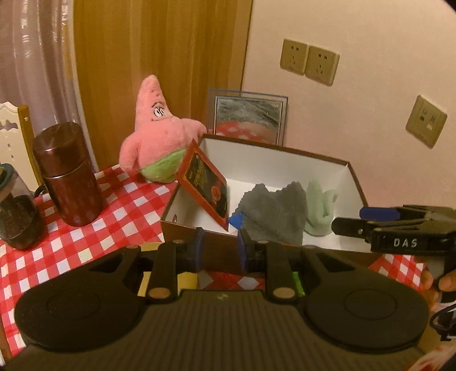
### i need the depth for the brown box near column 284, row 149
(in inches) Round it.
About 17 inches

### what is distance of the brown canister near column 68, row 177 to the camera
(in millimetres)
About 308 millimetres

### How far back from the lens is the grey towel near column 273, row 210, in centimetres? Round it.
About 41 centimetres

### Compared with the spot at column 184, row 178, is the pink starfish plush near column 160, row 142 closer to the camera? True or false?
False

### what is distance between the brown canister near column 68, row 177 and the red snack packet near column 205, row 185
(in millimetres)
About 258 millimetres

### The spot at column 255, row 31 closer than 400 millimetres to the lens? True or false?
False

